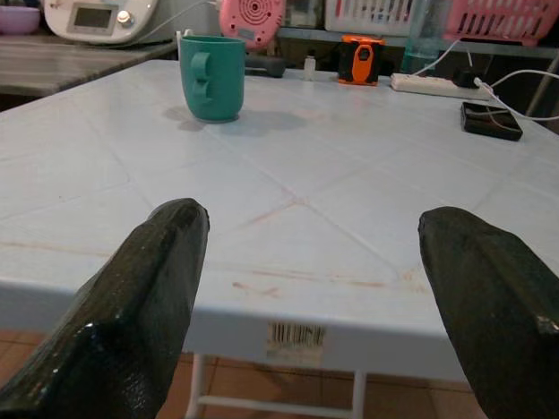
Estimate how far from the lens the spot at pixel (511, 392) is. 64 millimetres
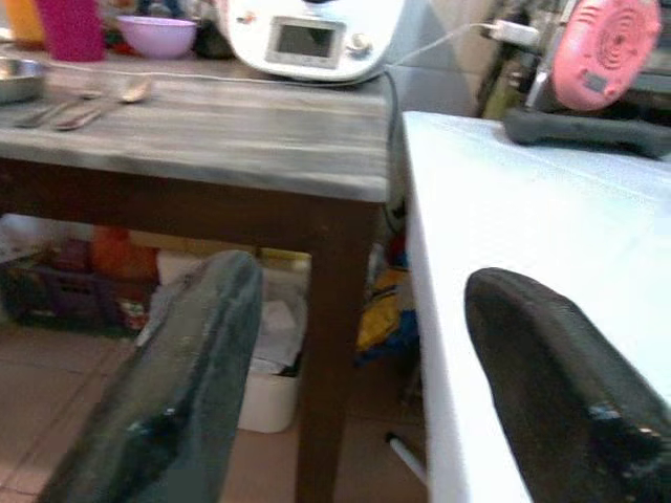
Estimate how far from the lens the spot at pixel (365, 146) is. 450 millimetres
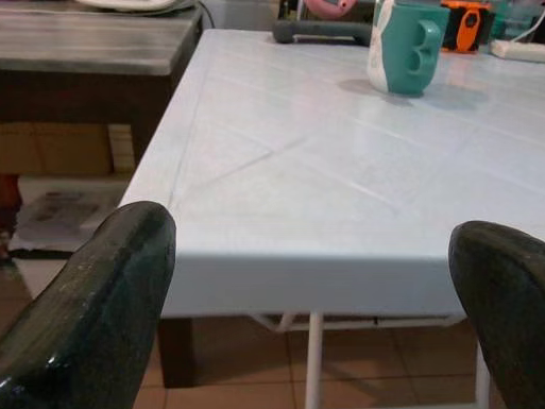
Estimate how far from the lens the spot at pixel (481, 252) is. 85 millimetres
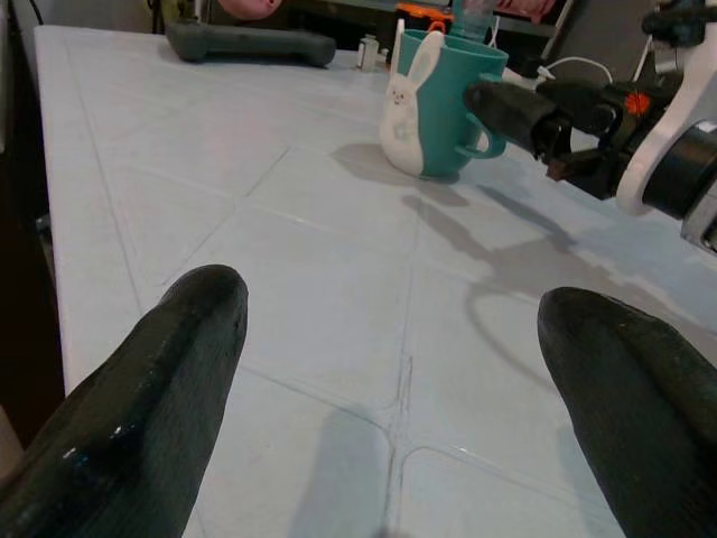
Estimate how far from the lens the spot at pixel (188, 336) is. 70 millimetres
